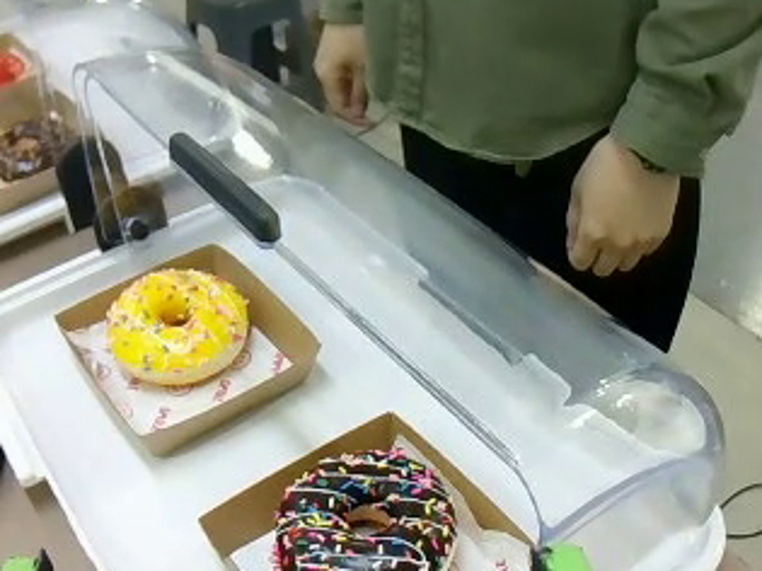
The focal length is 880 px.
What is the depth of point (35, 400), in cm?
55.6
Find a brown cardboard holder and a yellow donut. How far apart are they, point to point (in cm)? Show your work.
Brown cardboard holder: at (269, 313), depth: about 58.3 cm
Yellow donut: at (180, 323), depth: about 58.0 cm
Gap in the image plane: about 6.1 cm
Depth gap = 58.3 - 58.0 = 0.3 cm
Total distance = sqrt(gap in the image plane^2 + depth gap^2) = sqrt(6.1^2 + 0.3^2) = 6.1 cm
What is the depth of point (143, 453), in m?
0.522
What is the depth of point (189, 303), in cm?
57.4
